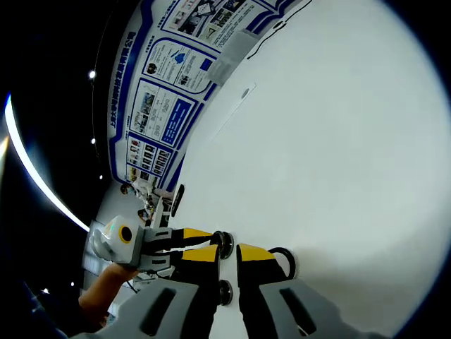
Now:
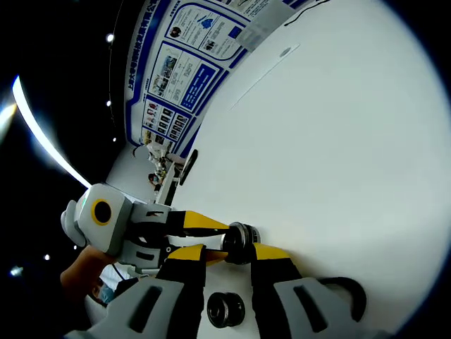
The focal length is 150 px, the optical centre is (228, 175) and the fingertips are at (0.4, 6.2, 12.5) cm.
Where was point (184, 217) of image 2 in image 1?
[183, 233]
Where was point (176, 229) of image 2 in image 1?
[178, 241]
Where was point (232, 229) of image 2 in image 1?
[215, 236]
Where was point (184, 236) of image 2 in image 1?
[184, 246]
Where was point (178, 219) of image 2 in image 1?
[179, 235]
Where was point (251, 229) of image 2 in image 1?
[228, 232]
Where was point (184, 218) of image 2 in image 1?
[183, 233]
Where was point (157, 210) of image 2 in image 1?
[163, 231]
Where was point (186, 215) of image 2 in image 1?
[184, 231]
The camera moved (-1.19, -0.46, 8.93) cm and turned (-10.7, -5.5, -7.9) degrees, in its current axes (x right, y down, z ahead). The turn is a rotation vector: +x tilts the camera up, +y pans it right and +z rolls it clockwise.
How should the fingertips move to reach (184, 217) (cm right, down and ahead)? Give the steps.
In image 1: (183, 233)
Lens distortion: too large to triangulate
Depth ≈ 14.6 cm
Right of the camera ≈ -4.5 cm
Down from the camera ≈ 4.4 cm
From the fingertips = (right, down, depth) - fingertips = (-4.5, 4.4, 14.6) - (0.4, 6.2, 12.5) = (-4.9, -1.8, 2.1) cm
Between the fingers? no
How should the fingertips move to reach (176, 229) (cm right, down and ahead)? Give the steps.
In image 1: (178, 241)
Lens distortion: too large to triangulate
Depth ≈ 14.2 cm
Right of the camera ≈ -5.4 cm
Down from the camera ≈ 5.6 cm
From the fingertips = (right, down, depth) - fingertips = (-5.4, 5.6, 14.2) - (0.4, 6.2, 12.5) = (-5.8, -0.6, 1.7) cm
Between the fingers? no
